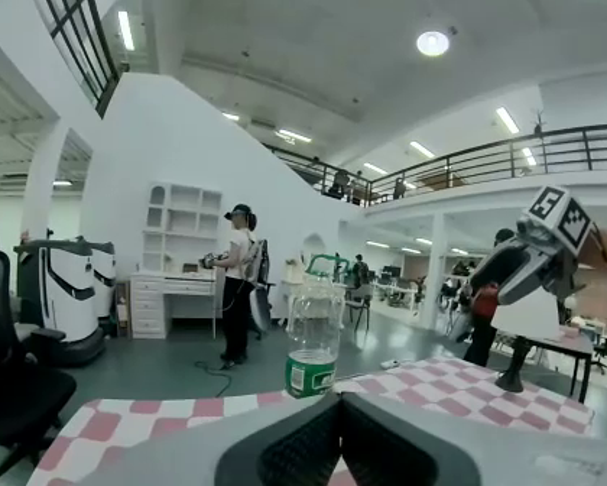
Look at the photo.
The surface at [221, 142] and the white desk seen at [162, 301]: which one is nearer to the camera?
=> the white desk seen at [162, 301]
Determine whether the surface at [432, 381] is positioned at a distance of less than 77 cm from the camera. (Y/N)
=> Y
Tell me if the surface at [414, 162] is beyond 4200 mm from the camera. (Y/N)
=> Y
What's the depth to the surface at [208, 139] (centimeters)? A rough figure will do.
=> 306 cm
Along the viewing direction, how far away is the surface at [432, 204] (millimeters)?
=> 3976 mm
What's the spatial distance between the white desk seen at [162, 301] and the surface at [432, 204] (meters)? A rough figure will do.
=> 4.75 m
